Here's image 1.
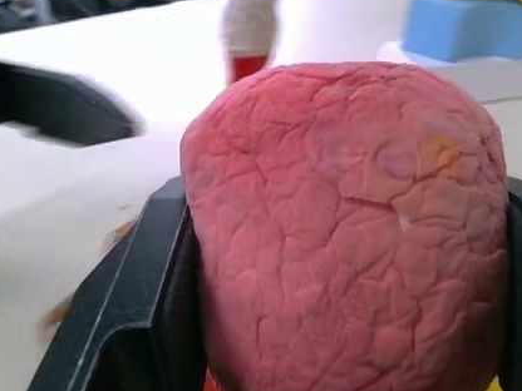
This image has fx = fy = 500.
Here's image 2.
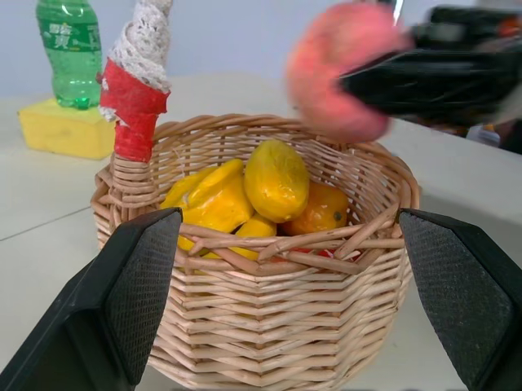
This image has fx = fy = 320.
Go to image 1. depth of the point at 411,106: 71 mm
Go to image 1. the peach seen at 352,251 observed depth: 64 mm
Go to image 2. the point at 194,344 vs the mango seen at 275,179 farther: the mango seen at 275,179
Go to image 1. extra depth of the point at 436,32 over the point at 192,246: 346 mm
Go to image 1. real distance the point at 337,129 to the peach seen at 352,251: 17 mm
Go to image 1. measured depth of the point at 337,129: 69 mm
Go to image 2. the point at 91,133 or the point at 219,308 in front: the point at 219,308
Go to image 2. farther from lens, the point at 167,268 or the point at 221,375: the point at 221,375
